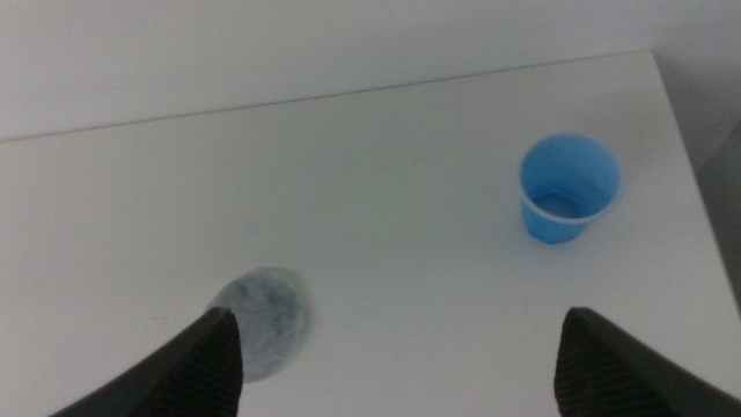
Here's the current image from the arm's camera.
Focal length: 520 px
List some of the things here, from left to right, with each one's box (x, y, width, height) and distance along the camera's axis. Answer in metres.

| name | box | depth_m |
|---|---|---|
| gray round coaster | [210, 269, 97, 114] | 0.435 |
| blue plastic cup | [520, 134, 103, 110] | 0.415 |

